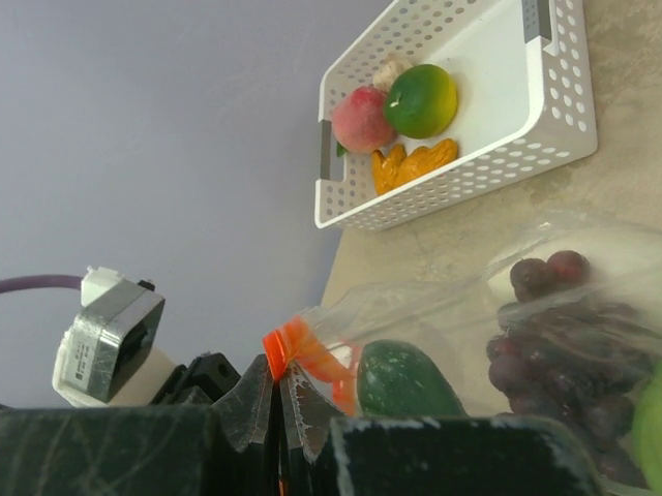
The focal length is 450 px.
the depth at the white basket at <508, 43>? 41.2 centimeters
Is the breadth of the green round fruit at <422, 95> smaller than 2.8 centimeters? No
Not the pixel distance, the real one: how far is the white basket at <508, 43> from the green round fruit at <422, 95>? 8.6 centimeters
